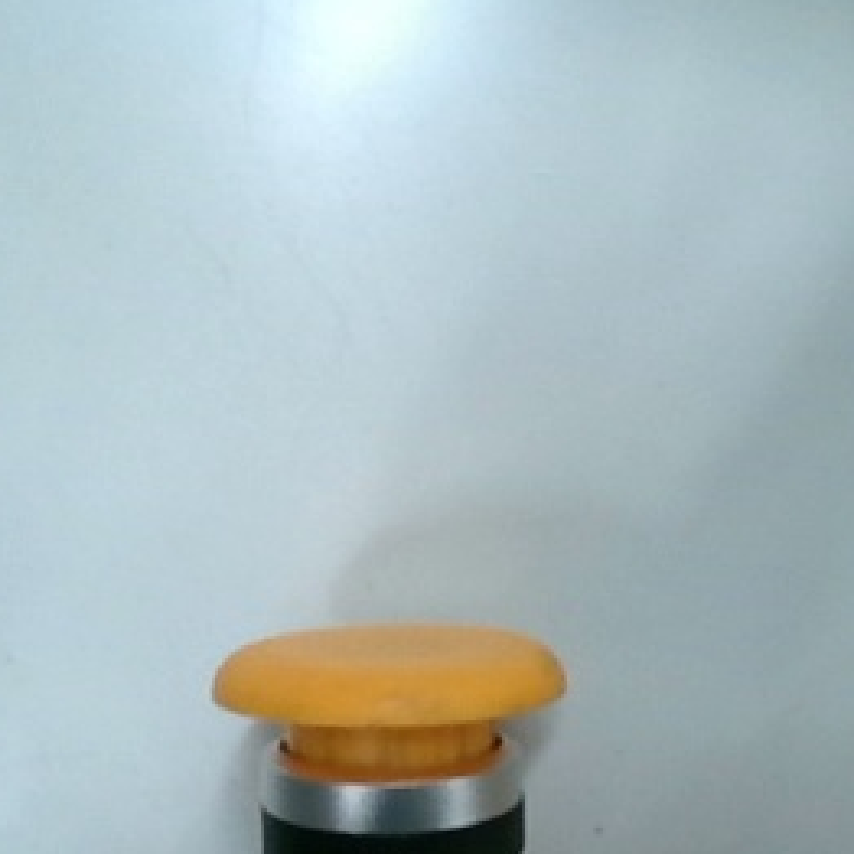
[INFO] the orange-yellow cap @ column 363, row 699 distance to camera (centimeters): 13.9
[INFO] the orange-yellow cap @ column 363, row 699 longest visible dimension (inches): 1.5
